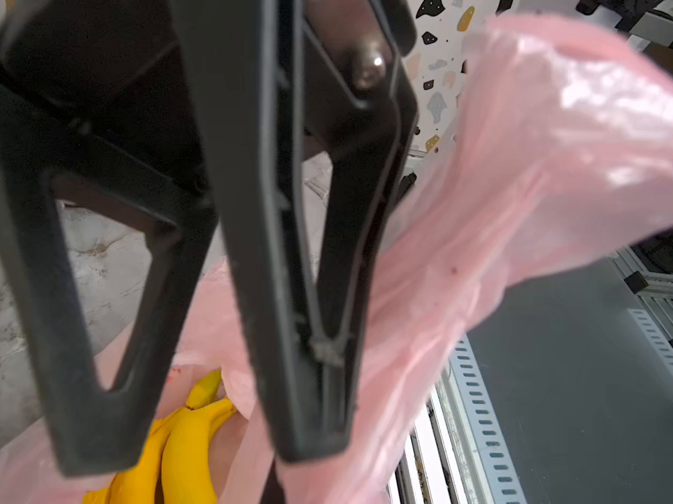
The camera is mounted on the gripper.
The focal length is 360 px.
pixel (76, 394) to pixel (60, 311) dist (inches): 0.6
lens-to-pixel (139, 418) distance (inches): 2.9
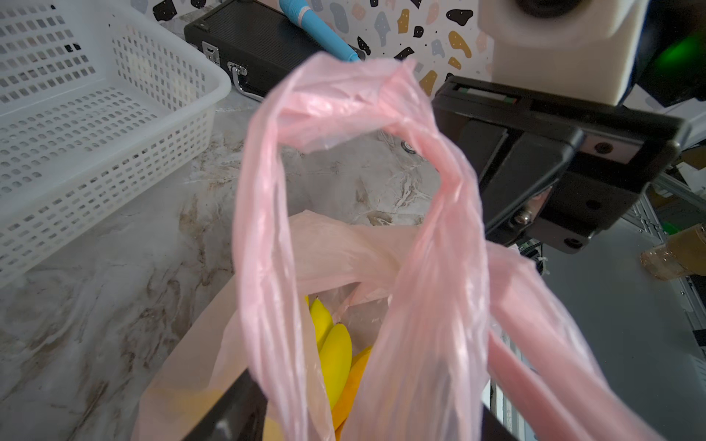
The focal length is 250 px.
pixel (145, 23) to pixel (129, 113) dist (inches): 4.6
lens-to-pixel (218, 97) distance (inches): 11.7
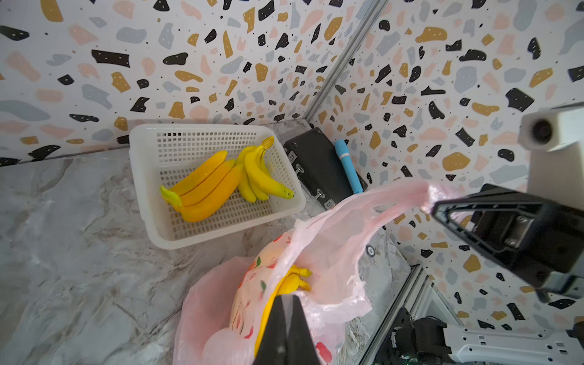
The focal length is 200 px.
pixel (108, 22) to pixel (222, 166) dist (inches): 11.7
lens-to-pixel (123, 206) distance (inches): 17.0
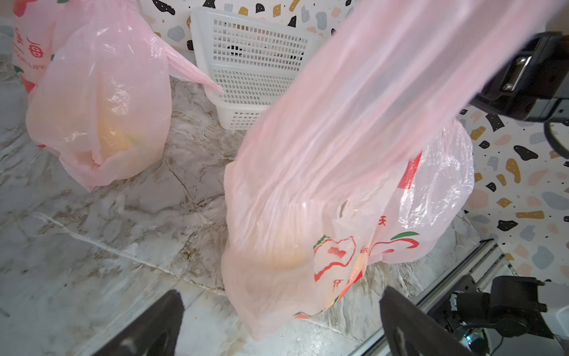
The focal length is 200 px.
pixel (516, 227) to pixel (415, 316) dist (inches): 32.2
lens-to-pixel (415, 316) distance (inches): 2.8
